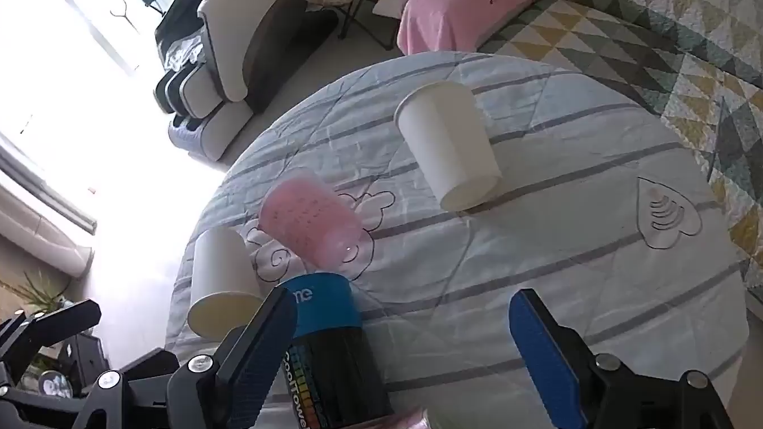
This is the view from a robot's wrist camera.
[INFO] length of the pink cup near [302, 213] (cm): 8.2
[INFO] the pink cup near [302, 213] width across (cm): 5.8
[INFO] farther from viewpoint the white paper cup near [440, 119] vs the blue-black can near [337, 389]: white paper cup
